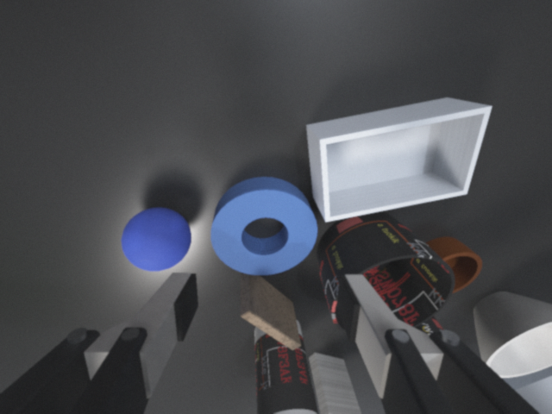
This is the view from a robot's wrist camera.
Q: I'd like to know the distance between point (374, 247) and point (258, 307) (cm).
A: 9
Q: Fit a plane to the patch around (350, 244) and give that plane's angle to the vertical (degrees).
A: 4
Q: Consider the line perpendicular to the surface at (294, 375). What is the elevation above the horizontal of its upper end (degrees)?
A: 0
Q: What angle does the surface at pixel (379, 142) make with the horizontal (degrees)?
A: 0
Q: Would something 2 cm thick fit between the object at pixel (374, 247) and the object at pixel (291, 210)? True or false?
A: False.
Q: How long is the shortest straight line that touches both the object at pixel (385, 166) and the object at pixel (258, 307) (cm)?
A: 8
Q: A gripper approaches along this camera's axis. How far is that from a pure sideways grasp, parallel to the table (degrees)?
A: 58
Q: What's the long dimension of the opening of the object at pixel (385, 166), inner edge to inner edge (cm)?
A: 8
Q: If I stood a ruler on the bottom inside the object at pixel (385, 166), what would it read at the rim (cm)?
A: 3
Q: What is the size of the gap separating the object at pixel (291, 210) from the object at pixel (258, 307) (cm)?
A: 1
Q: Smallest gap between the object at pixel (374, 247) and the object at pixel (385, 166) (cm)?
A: 2
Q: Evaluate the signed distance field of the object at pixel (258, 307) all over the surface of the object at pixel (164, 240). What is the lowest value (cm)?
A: 5
